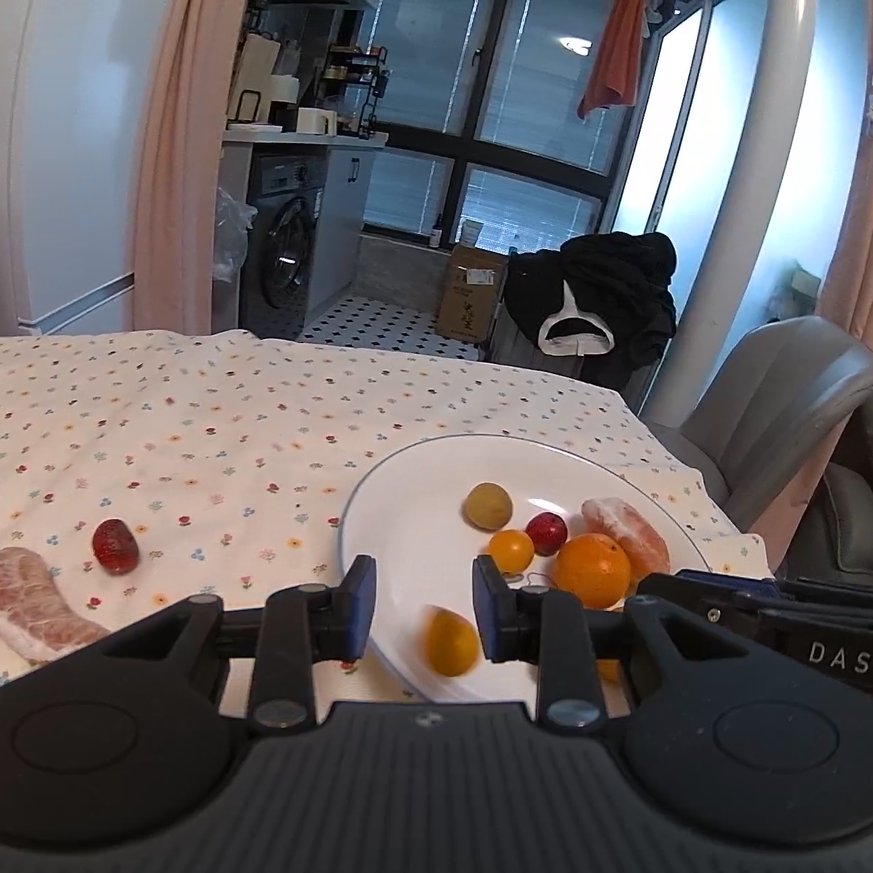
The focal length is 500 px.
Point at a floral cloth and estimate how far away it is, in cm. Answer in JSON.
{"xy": [232, 446], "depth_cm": 31.3}
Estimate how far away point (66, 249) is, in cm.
71.8
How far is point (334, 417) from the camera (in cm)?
37.2
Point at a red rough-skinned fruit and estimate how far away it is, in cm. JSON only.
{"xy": [113, 540], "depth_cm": 20.4}
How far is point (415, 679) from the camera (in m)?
0.17
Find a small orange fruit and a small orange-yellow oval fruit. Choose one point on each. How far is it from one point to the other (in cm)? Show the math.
Small orange fruit: at (508, 550), depth ≈ 26.0 cm
Small orange-yellow oval fruit: at (452, 647), depth ≈ 20.3 cm
Difference in the image plane ≈ 4.5 cm
Depth difference = 26.0 − 20.3 = 5.7 cm
Distance = √(difference in the image plane² + depth difference²) = √(4.5² + 5.7²) = 7.3 cm
